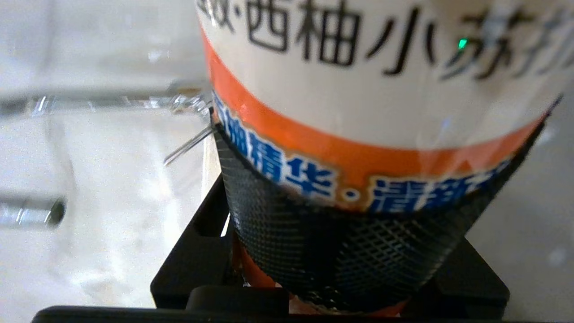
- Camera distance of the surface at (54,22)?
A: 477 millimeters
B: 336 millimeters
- B
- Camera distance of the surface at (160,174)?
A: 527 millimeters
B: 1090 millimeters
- A
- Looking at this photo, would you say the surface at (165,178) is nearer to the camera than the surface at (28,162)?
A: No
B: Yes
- A
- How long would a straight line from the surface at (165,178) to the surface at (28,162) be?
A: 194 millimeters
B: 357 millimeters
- A
